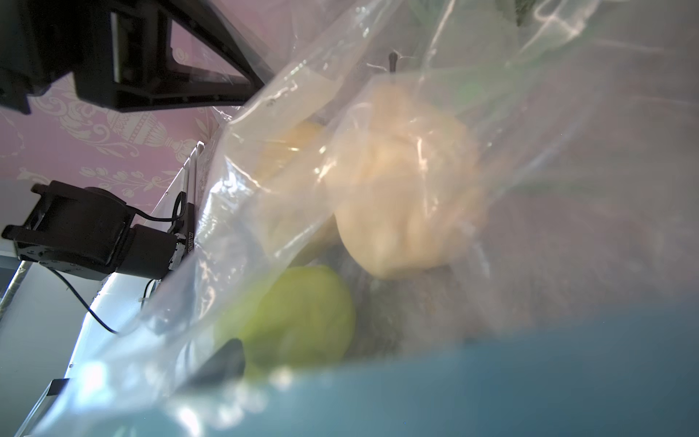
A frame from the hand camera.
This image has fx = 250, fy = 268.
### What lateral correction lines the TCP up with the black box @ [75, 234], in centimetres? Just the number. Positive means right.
-30.1

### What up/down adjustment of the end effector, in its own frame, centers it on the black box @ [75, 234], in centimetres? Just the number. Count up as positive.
-4.9

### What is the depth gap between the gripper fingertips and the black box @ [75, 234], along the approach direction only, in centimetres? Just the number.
16.4

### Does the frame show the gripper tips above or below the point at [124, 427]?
above

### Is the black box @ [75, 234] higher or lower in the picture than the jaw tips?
higher

